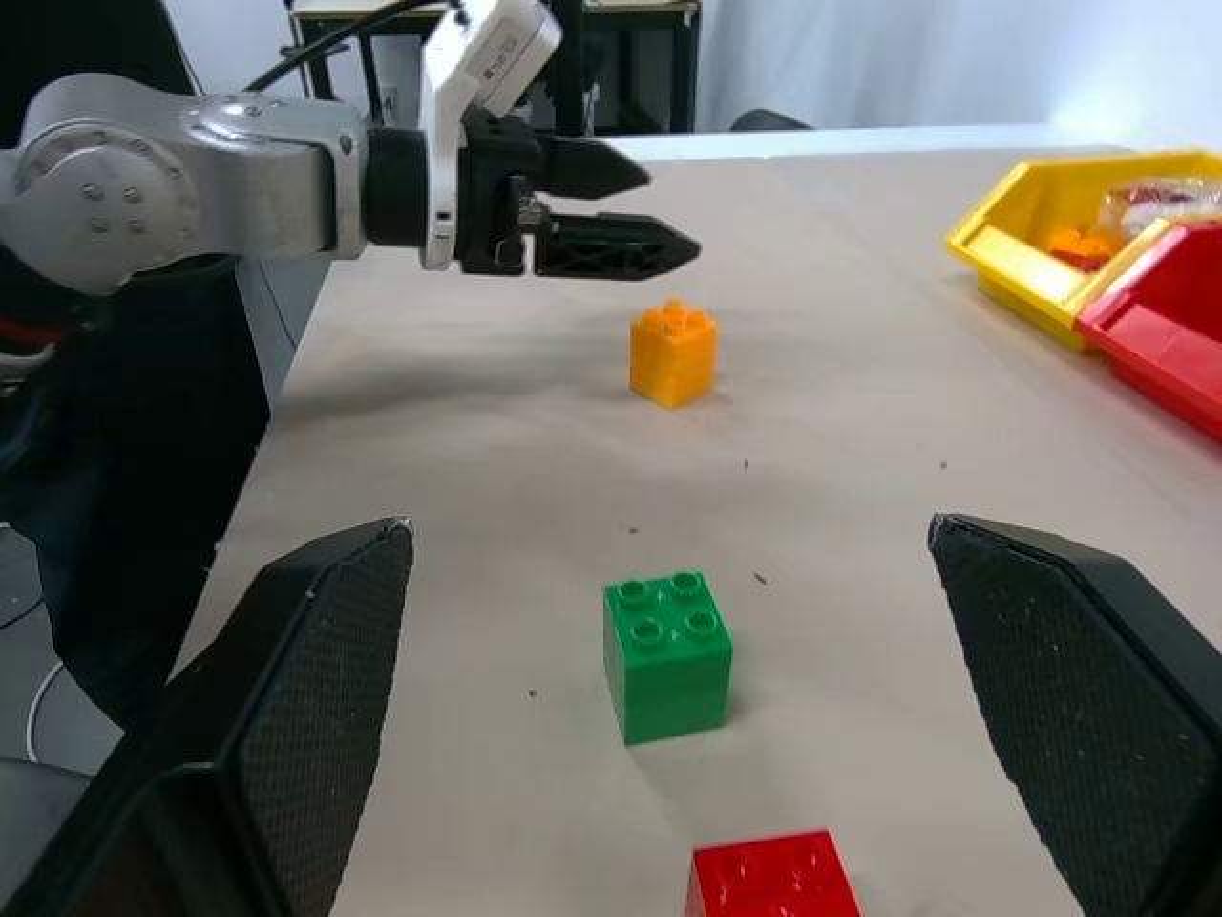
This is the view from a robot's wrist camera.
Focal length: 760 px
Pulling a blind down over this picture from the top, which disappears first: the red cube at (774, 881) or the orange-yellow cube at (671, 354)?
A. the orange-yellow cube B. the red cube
A.
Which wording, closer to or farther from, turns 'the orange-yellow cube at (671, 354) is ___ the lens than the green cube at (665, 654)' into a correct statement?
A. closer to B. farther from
B.
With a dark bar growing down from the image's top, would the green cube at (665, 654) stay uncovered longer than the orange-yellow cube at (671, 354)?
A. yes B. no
A.
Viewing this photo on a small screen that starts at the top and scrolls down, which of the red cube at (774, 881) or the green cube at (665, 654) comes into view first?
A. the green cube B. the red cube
A.
